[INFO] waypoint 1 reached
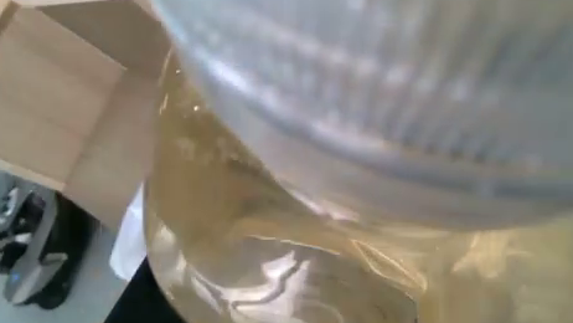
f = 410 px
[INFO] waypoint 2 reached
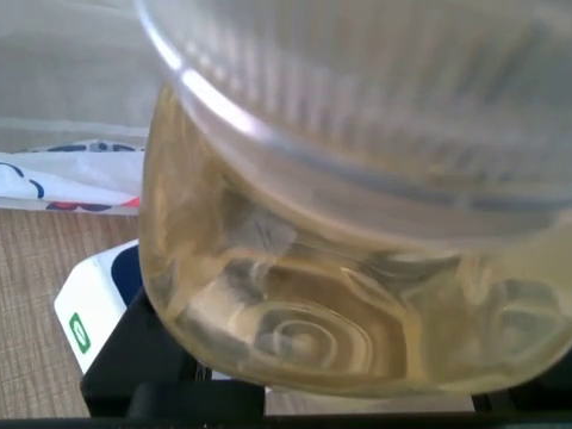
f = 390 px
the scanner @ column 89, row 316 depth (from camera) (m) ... 0.183
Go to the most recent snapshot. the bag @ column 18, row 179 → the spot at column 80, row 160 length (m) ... 0.035
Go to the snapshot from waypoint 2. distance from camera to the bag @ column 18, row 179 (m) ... 0.184
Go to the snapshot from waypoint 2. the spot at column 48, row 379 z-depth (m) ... 0.198
